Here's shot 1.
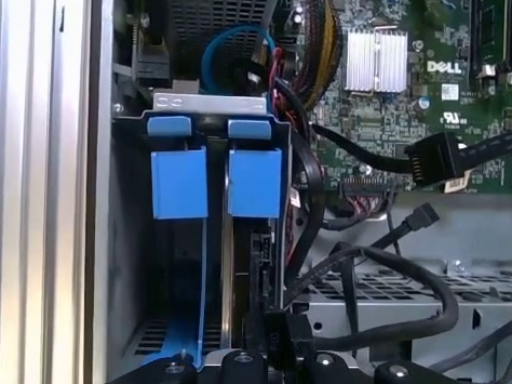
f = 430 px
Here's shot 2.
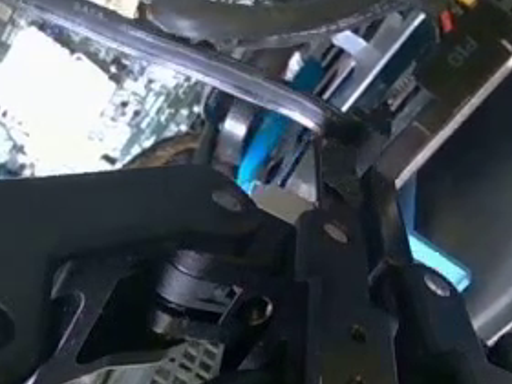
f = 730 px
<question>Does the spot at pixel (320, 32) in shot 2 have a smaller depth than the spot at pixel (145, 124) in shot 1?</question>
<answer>yes</answer>
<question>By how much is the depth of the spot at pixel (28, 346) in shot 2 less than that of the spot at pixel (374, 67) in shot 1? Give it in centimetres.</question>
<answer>23.1cm</answer>
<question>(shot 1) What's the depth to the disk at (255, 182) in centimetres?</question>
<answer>about 16.7cm</answer>
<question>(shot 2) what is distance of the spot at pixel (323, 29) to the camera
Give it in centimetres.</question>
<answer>about 13.1cm</answer>
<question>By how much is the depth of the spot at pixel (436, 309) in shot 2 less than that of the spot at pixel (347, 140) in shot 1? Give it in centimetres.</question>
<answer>19.1cm</answer>
